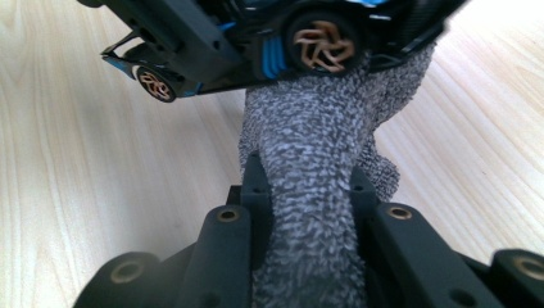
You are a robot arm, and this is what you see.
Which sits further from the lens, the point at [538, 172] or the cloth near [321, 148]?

The point at [538, 172] is deeper.

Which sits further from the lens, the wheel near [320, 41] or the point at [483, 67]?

The point at [483, 67] is deeper.

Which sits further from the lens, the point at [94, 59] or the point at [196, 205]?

The point at [94, 59] is deeper.

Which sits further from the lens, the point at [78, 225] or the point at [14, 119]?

The point at [14, 119] is deeper.

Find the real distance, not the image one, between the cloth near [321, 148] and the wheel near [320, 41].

Around 0.034 m, point to point.

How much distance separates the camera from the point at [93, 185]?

Depth: 0.181 m.

